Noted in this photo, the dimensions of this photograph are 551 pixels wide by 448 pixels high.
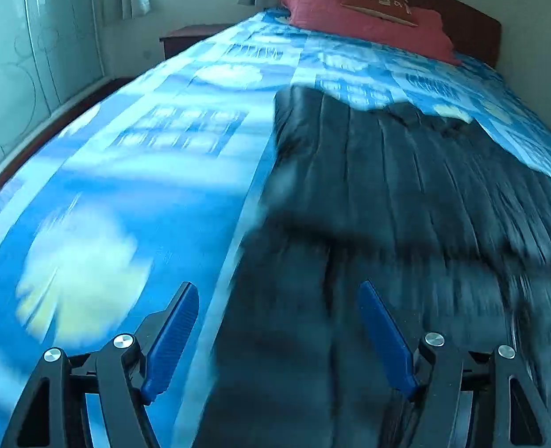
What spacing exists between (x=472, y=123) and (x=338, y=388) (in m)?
0.503

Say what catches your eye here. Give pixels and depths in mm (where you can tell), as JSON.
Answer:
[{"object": "blue patterned sheet", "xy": [108, 195], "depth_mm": 227}, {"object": "small brown cushion", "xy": [383, 2], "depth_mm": 856}, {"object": "large dark quilted garment", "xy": [409, 195]}, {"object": "red pillow", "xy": [365, 20], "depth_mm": 893}, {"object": "nightstand", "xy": [188, 37], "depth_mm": 1172}]

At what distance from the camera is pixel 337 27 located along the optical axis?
91.1 cm

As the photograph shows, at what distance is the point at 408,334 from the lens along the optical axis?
0.073m

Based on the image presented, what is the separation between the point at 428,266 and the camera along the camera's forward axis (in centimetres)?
18.6

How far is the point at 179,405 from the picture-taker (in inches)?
5.15

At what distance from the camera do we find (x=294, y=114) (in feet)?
0.881

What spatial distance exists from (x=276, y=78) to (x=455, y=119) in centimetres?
35.1

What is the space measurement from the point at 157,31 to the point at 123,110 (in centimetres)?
167.8

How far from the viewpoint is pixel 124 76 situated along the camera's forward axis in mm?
1722

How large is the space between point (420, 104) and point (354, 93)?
15.4 centimetres

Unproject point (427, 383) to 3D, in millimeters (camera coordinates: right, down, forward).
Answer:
(38, 41, 52)

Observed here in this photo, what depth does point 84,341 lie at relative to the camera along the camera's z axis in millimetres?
140

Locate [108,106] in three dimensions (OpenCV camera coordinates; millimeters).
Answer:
(-296, -205, 378)

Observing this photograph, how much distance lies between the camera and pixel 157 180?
0.250m

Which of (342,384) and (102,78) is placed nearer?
(342,384)

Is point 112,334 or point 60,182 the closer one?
point 112,334
